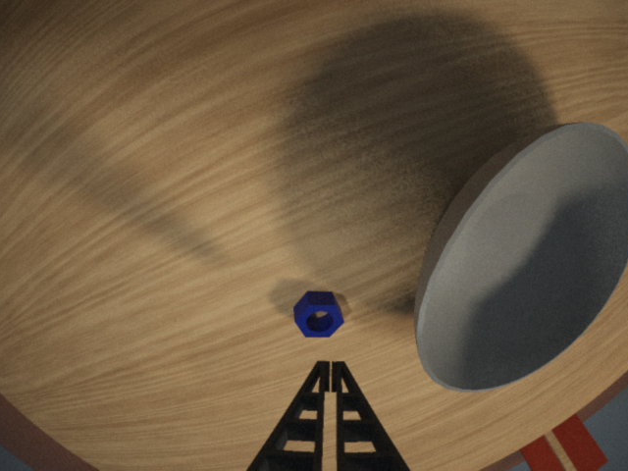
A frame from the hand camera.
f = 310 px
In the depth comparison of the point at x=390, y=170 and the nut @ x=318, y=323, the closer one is the point at x=390, y=170.
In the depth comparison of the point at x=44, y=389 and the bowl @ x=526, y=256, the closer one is the bowl @ x=526, y=256.
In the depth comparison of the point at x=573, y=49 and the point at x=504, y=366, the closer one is the point at x=573, y=49.
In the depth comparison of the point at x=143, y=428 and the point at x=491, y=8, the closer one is the point at x=491, y=8.
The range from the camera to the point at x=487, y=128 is 14.5 centimetres.
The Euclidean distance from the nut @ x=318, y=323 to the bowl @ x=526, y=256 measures 15.4 centimetres.
